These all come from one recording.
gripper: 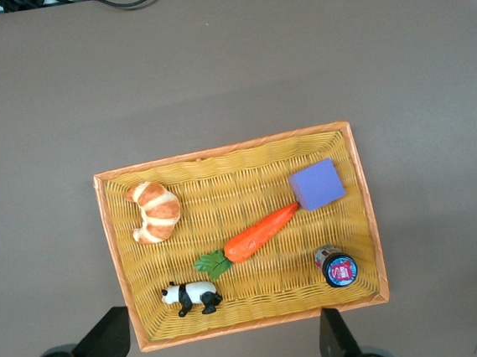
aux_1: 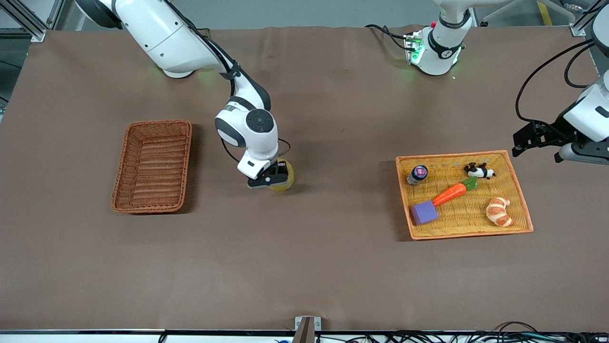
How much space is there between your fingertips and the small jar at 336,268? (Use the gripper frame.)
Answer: approximately 13.1in
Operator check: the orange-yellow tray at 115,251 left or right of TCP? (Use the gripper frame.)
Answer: left
